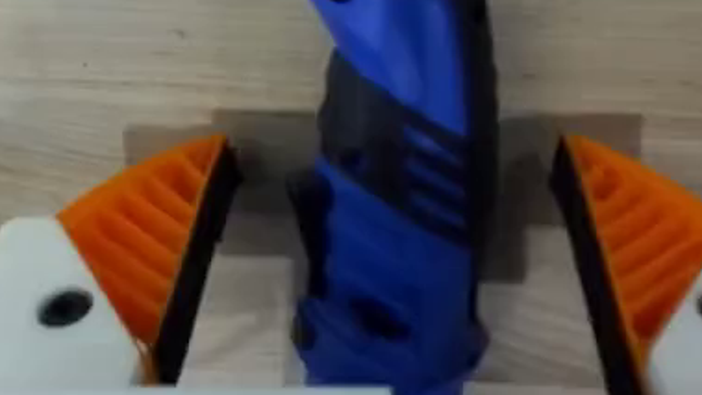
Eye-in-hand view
how far is pixel (517, 65) from pixel (401, 381) in real life
Give it in inches. A rough figure will do.
My estimate is 4 inches.

I wonder if pixel (49, 314) is further away from the camera than pixel (401, 381).
No

Quick one: depth of pixel (539, 362), in inches? A rough figure will do.
It's roughly 9 inches from the lens.

Can you measure pixel (539, 362) to pixel (273, 184), in inches? A rough figure will do.
~4 inches

Tell me how far into the scene pixel (517, 65) sits, measured from the camera. Give it in inches. A rough figure will do.
That's 8 inches.

What's the camera's distance to pixel (215, 156), in inches? A rough figure will do.
The depth is 8 inches.

